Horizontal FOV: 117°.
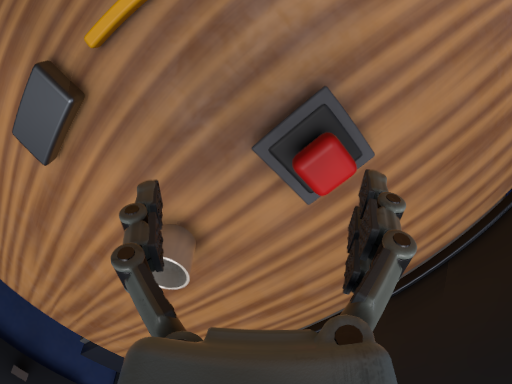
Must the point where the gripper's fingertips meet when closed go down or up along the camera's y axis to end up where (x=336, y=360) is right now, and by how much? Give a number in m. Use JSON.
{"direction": "down", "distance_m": 0.035}

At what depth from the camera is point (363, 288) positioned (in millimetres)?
67

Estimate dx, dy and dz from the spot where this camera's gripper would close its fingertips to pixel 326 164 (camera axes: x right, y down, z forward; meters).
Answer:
(0.067, -0.030, 0.092)

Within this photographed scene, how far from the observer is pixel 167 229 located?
0.357m

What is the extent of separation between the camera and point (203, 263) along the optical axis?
0.423 m

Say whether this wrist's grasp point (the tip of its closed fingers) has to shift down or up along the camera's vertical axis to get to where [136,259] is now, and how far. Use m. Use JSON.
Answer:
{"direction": "down", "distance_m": 0.024}

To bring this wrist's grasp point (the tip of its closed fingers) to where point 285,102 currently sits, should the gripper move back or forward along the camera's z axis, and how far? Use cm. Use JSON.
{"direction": "forward", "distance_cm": 13.1}

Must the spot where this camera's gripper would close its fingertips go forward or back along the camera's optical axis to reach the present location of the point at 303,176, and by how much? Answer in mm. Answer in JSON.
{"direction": "forward", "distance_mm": 101}

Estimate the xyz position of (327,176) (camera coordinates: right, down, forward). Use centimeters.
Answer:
(7.2, -1.6, 24.5)

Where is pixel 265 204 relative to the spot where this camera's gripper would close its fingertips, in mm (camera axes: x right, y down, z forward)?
(11, 15, 209)

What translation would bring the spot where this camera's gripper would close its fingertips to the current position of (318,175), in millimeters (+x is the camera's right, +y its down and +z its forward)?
(60, -19, 99)

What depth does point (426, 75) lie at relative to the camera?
9.81 inches

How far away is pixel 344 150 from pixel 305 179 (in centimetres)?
4.9

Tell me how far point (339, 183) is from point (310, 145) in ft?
0.165

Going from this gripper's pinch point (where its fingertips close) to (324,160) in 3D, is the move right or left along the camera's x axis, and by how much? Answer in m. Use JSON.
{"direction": "right", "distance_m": 0.064}

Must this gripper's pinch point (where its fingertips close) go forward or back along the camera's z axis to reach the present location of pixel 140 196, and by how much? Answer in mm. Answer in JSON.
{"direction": "back", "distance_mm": 21}

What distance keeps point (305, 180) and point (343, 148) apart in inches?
1.98

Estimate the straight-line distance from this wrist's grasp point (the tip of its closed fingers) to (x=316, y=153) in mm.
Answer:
111

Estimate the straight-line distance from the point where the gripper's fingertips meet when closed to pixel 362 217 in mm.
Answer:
59

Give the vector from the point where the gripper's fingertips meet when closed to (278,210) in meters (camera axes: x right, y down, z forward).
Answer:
(0.031, 0.024, 0.215)
